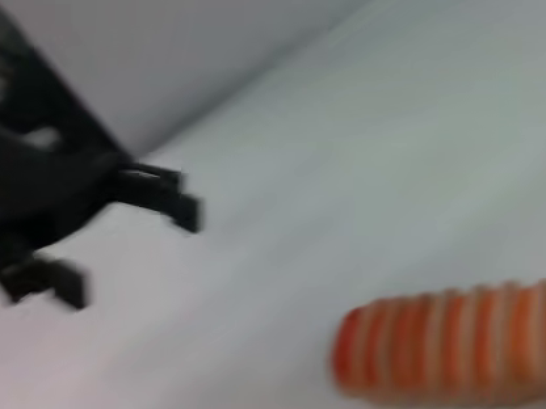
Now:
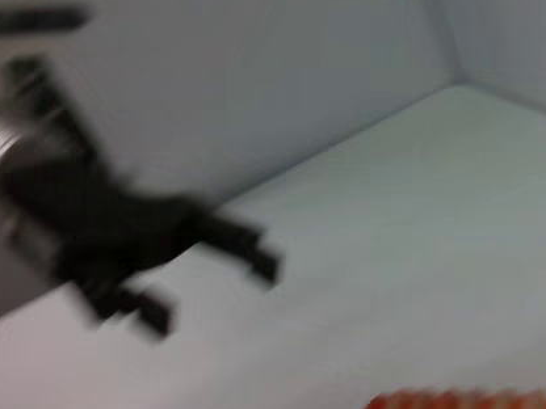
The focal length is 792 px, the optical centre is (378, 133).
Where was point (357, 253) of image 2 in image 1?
[336, 147]
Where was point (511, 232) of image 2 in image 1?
[488, 116]
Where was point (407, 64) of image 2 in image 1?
out of view
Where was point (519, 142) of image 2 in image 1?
[496, 17]
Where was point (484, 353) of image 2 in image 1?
[462, 243]
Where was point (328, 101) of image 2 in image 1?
out of view
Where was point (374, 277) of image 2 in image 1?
[353, 171]
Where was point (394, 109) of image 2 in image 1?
out of view
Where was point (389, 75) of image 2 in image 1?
out of view
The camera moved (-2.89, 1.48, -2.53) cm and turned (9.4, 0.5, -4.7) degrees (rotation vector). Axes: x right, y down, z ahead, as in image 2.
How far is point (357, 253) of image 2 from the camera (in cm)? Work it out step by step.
Same point in image 1: (336, 147)
Lens distortion: small
Corrected for the turn = (336, 147) rotated by (-9.4, -0.5, 4.7) degrees = (322, 275)
Shift in x = 322 - 357 = -35 px
Pixels from centre = 322 - 378 = -56 px
Depth = (focal length * move right - pixels from centre * move ahead) / shift = (792 * (-2.89) - (-56) * (-2.53)) / (-35) = (-2288.88 - 141.68) / (-35) = -2430.56 / (-35) = 69.4 cm
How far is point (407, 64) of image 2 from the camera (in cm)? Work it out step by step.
Same point in image 1: out of view, so can't triangulate
Depth ~ 92.2 cm
